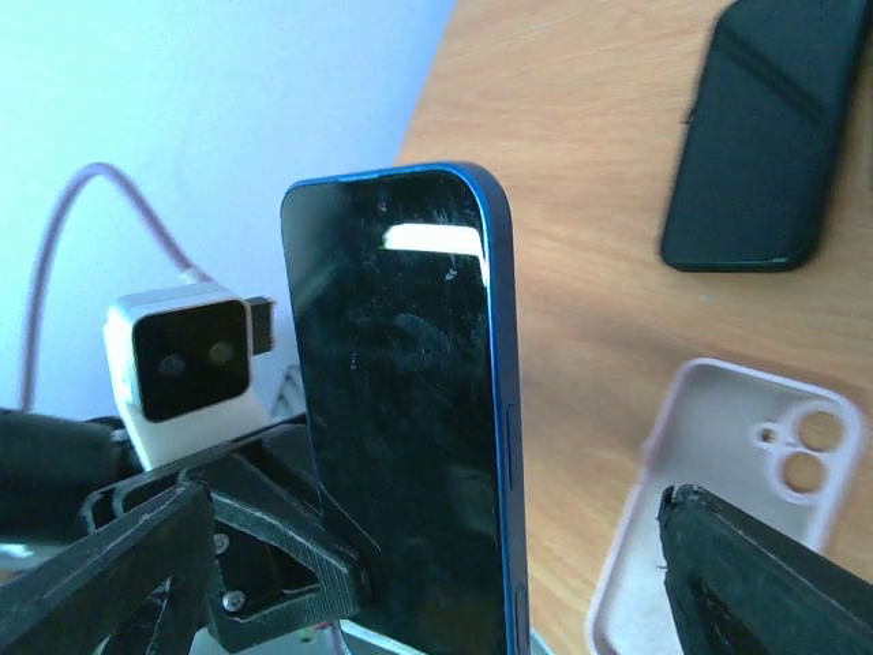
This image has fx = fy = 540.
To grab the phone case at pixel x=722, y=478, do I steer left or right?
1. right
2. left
1

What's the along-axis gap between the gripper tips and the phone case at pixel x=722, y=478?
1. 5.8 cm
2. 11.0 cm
2

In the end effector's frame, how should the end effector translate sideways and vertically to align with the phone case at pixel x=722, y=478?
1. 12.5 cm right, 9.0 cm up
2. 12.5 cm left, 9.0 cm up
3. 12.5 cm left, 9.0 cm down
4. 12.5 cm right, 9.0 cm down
4

